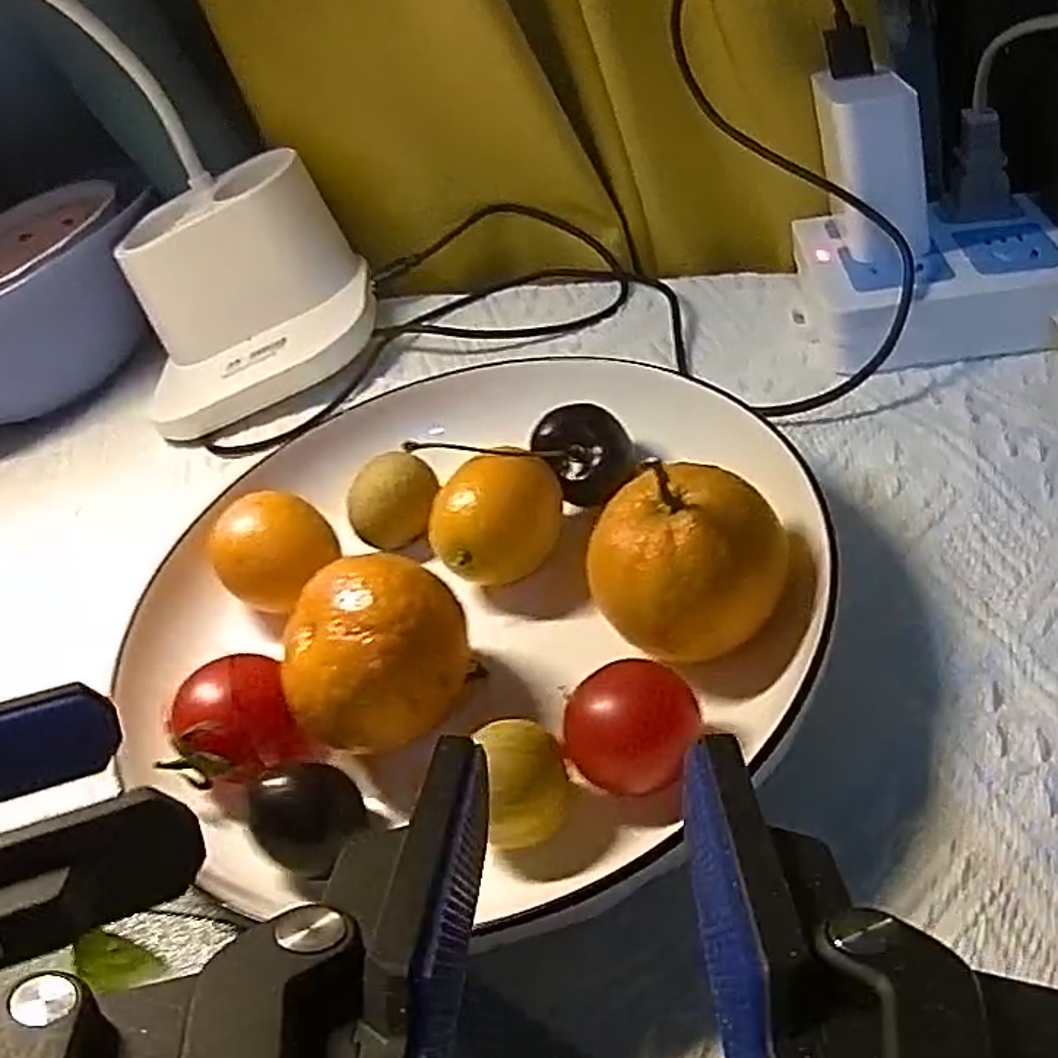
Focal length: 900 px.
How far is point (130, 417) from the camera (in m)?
0.366
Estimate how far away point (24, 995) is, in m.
0.064
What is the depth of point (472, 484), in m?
0.218
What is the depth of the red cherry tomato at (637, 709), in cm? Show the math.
Real size ≈ 2.7 cm
Edges: (599, 787), (660, 664)
Size in the image = sqrt((660 - 599)^2 + (787 - 664)^2) = 137 px
Depth = focal length * real size / size in the image = 900 * 2.7 / 137 = 17.7 cm
